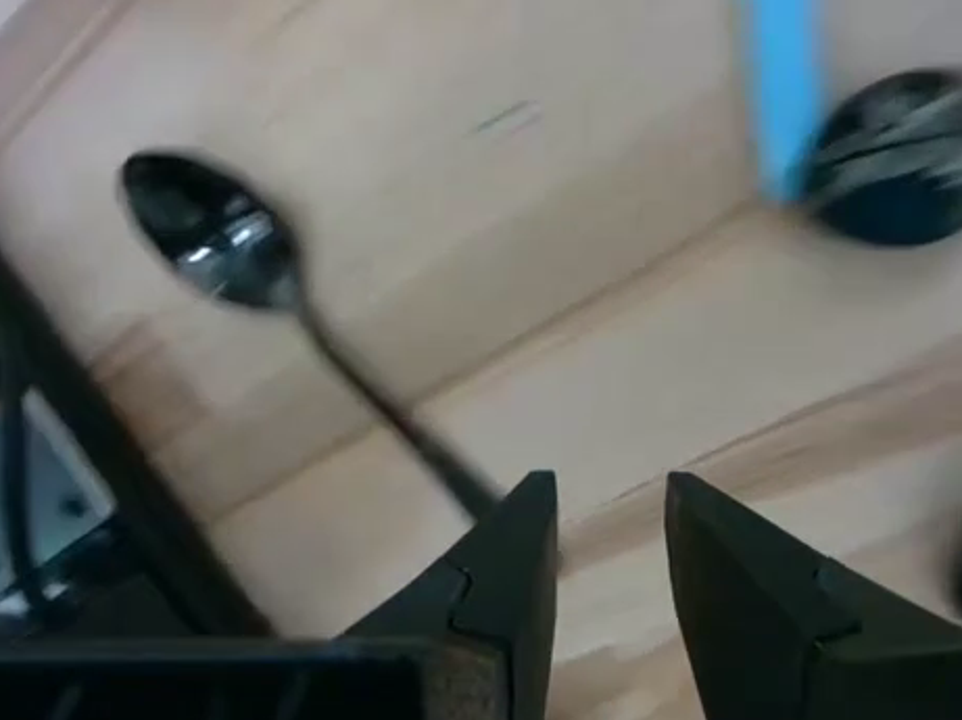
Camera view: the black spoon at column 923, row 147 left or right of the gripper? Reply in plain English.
In the photo, the black spoon at column 923, row 147 is found to the right of the gripper.

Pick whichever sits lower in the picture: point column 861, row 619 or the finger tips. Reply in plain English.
In the picture, point column 861, row 619 appears lower than the finger tips.

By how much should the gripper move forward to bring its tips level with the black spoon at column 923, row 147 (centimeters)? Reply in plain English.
The forward distance from the fingertips along the tool axis to the black spoon at column 923, row 147 is 5cm.

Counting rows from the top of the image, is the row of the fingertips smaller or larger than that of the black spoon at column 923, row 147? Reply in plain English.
The row number is larger for the fingertips.

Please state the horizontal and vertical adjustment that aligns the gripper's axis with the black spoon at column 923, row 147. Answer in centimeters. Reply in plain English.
To line the gripper up with the black spoon at column 923, row 147 in its own frame, it should move 7cm to the right and 5cm up.

